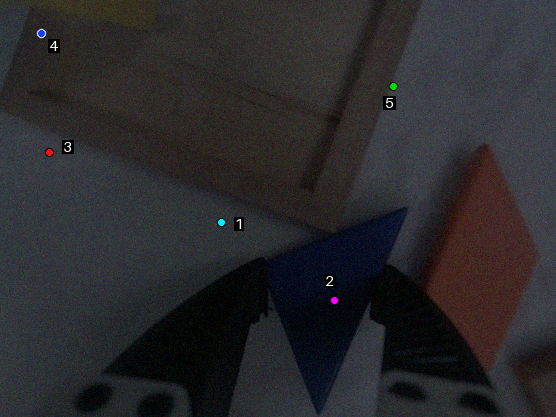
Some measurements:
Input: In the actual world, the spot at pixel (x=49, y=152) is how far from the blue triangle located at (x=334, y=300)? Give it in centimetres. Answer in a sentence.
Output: A string stretched from the spot at pixel (x=49, y=152) to the blue triangle located at (x=334, y=300) would measure 10.2 centimeters.
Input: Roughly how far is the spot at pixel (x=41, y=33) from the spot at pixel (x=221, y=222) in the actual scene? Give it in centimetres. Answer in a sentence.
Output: The estimated distance from the spot at pixel (x=221, y=222) to the spot at pixel (x=41, y=33) is 8.1 centimeters.
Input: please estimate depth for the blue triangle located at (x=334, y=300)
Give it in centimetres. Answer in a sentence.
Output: The z-distance from the camera to the blue triangle located at (x=334, y=300) is 11.4 centimeters.
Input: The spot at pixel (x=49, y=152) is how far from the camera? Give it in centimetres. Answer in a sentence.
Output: The z-distance from the camera to the spot at pixel (x=49, y=152) is 12.7 centimeters.
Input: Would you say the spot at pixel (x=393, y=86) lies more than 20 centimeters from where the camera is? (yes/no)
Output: no
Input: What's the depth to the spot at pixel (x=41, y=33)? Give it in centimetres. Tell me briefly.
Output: The spot at pixel (x=41, y=33) sits 12.2 centimeters from the camera.
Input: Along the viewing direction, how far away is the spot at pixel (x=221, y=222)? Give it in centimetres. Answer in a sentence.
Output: Measured from the camera, the spot at pixel (x=221, y=222) is 12.3 centimeters away.
